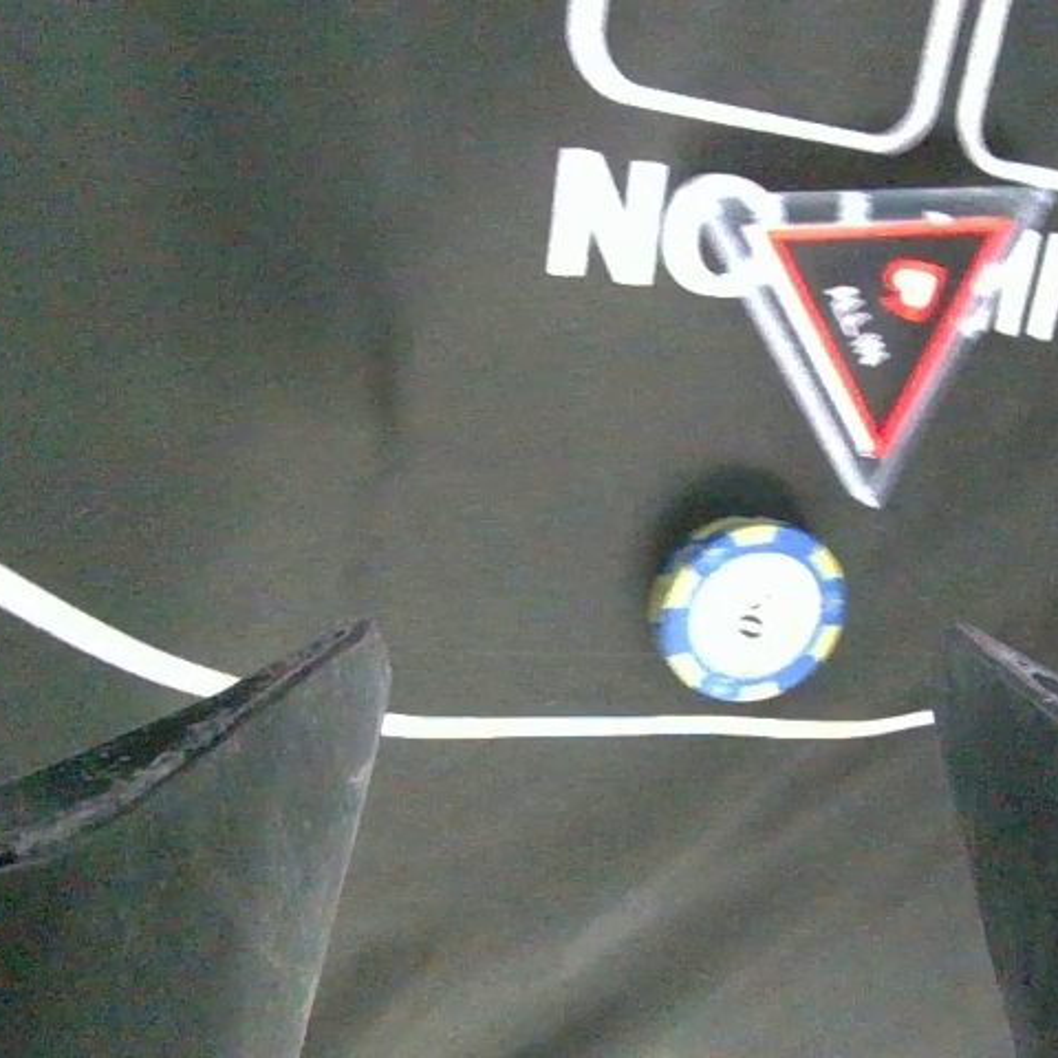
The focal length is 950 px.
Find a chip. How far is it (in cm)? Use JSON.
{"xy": [750, 585], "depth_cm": 19.7}
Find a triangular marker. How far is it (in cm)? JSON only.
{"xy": [867, 292], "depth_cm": 18.2}
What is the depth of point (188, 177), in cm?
15.2
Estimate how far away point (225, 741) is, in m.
0.097
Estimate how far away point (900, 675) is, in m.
0.226
